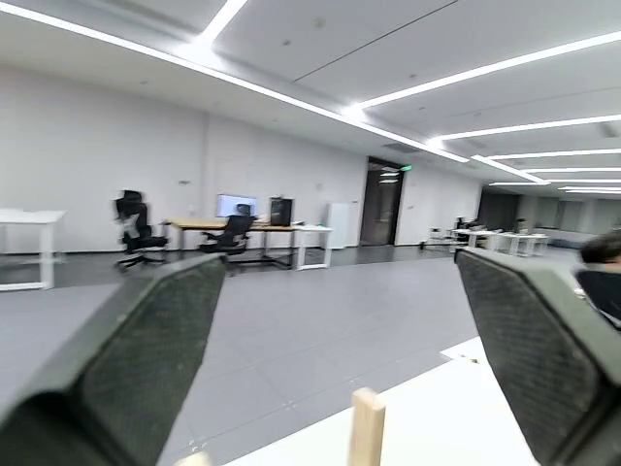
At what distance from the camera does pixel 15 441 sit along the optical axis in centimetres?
4.1

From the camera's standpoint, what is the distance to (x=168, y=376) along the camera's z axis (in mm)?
65

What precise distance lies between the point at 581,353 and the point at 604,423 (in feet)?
0.04

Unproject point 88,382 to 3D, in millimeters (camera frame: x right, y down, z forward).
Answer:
(-36, 21, 46)

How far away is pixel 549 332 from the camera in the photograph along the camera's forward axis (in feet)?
0.18

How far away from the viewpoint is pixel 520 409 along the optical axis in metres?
0.07

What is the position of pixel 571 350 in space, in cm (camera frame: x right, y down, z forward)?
(4.4, 1.8, 5.2)

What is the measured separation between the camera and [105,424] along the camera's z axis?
51 mm

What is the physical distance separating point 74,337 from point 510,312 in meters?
0.09

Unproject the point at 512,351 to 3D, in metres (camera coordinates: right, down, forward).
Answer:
(0.044, 0.024, 0.068)

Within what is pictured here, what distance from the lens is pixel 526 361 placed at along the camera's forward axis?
2.47 inches

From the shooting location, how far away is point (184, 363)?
71mm

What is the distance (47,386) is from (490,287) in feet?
0.30

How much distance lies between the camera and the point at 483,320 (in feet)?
0.27

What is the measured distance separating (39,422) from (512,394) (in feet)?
0.30

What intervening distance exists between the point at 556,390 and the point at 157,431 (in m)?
0.08

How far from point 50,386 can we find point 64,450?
13mm

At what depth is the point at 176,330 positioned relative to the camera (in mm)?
67
